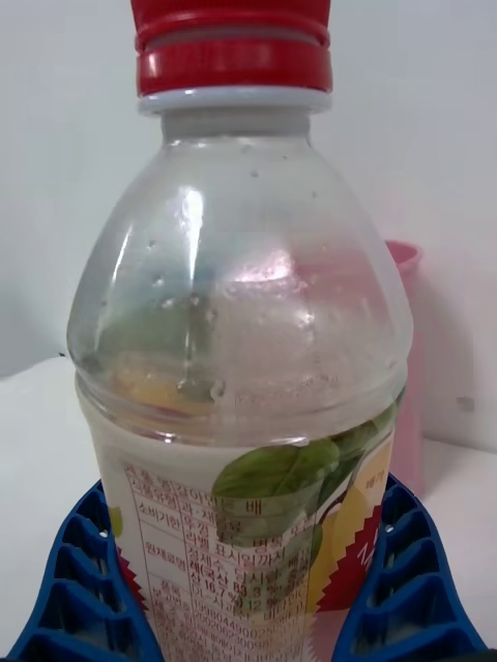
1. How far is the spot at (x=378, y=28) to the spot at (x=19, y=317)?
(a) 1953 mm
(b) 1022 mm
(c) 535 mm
b
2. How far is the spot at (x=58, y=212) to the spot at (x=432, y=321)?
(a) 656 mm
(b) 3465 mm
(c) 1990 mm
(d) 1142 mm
a
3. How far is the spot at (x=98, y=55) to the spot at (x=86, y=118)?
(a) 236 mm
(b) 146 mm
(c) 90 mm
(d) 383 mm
c
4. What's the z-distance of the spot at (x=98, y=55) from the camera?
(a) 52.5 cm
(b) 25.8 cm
a
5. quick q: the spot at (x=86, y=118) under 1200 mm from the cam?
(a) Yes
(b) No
a
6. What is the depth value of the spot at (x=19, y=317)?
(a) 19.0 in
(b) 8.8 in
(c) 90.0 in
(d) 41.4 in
d
